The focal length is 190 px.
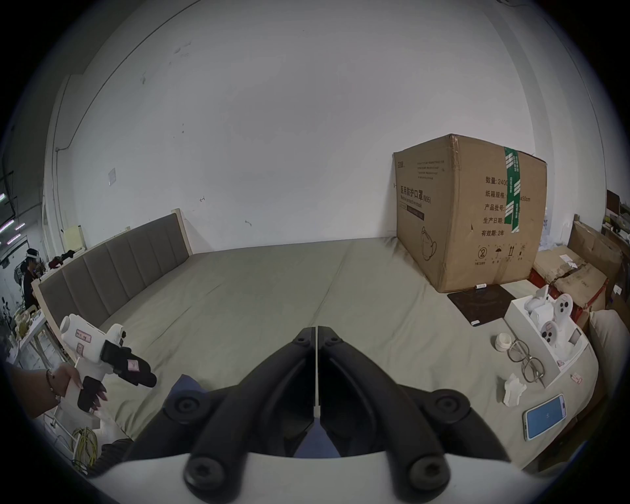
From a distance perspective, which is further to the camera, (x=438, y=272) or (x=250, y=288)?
(x=250, y=288)

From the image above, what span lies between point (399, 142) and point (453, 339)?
1003 mm

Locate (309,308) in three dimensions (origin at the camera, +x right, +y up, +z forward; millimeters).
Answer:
(-15, -175, 564)

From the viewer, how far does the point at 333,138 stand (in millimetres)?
917

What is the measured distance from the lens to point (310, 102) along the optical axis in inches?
33.01

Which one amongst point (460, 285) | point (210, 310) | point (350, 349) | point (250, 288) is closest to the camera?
point (350, 349)

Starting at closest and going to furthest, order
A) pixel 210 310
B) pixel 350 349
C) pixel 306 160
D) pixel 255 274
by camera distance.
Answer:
1. pixel 350 349
2. pixel 210 310
3. pixel 255 274
4. pixel 306 160

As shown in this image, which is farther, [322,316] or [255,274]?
[255,274]

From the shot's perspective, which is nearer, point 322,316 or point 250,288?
point 322,316

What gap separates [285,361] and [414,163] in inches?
32.87

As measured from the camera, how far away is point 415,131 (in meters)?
0.83

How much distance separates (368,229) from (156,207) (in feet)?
5.66

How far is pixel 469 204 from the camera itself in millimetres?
406

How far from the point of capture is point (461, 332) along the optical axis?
35.9cm

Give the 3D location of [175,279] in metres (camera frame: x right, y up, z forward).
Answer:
(-0.806, -0.157, 0.875)

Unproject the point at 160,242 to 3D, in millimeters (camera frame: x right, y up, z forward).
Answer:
(-1043, 65, 982)

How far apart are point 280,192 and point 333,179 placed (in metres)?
0.33

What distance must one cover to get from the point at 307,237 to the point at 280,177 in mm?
405

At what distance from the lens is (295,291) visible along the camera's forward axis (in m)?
0.66

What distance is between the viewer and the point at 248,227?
1.18 metres

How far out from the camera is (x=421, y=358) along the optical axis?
0.33 meters

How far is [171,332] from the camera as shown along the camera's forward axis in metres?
0.47

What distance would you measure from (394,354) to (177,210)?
157.2 centimetres
